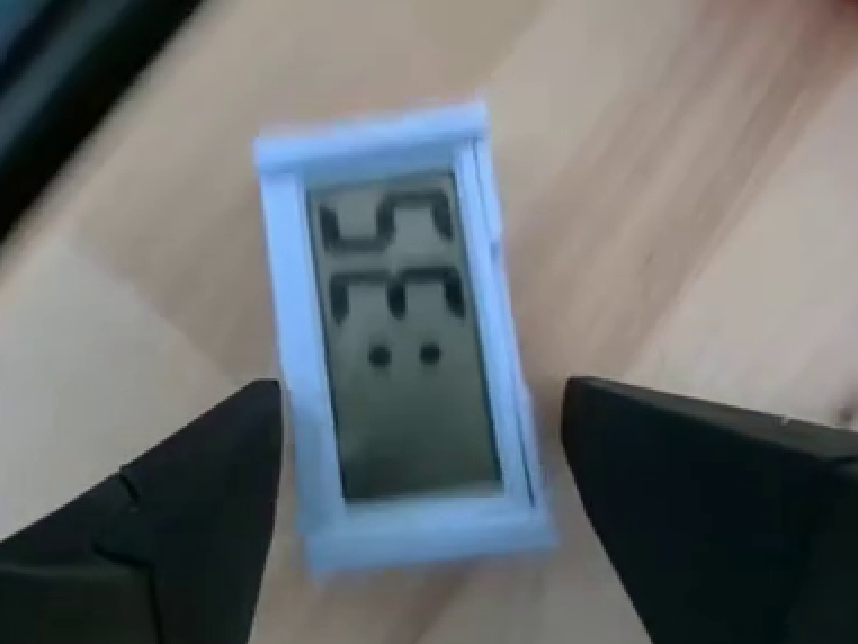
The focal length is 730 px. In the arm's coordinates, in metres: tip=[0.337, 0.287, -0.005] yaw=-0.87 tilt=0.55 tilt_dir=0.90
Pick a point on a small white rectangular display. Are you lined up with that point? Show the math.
Small white rectangular display: pixel (408, 363)
Where the gripper would land: (435, 413)
Error right in the picture ≈ -0.003 m
Error up in the picture ≈ 0.007 m
Picture right, in the arm's axes = (cos(yaw), sin(yaw)) = (cos(-0.87), sin(-0.87)) = (0.645, -0.764)
Picture up, in the arm's axes = (-sin(yaw), cos(yaw)) = (0.764, 0.645)
Move = error right · picture right + error up · picture up = -0.003 · (0.645, -0.764) + 0.007 · (0.764, 0.645) = (0.003, 0.007) m
Goal = tip + move = (0.337, 0.287) + (0.003, 0.007) = (0.340, 0.294) m
Distance to move = √(0.003² + 0.007²) = 0.008 m
Lined up (within 0.02 m)? 0.008 < 0.02, so yes
